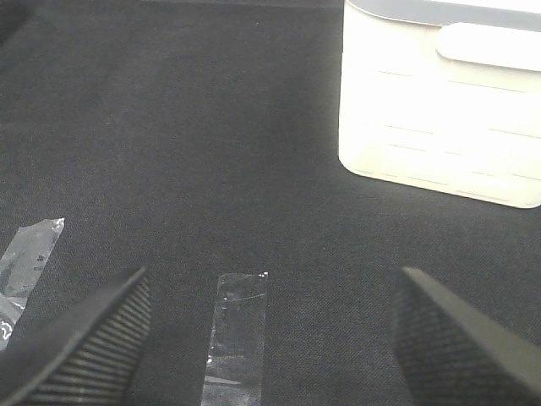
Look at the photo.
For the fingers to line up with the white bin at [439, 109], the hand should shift 14.8 centimetres to the right.
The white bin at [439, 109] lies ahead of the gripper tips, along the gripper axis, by 25.5 centimetres.
